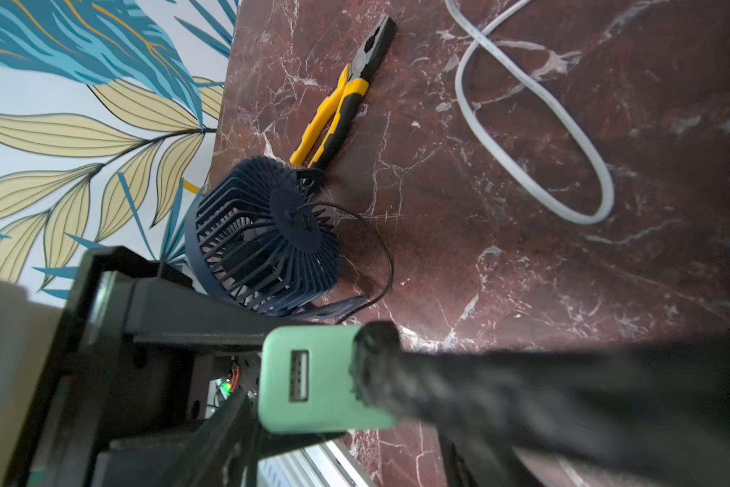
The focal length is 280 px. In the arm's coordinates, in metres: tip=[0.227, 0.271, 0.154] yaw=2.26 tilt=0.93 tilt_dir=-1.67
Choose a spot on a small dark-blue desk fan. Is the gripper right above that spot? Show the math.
Small dark-blue desk fan: pixel (264, 239)
Where the gripper would land: (344, 404)
Error right in the image ≈ -0.124 m
Error up in the image ≈ 0.070 m
Image right, in the arm's axes = (cos(yaw), sin(yaw)) = (cos(2.26), sin(2.26)) = (-0.636, 0.772)
Image up, in the arm's axes = (-sin(yaw), cos(yaw)) = (-0.772, -0.636)
Move = error right × image right + error up × image up = -0.124 × (-0.636, 0.772) + 0.070 × (-0.772, -0.636) = (0.025, -0.140) m
Goal = tip + move = (0.227, 0.271) + (0.025, -0.140) = (0.252, 0.131) m
Distance to move = √(0.025² + (-0.140)²) = 0.142 m
Lined up (within 0.02 m)? 0.142 ≥ 0.02, so no
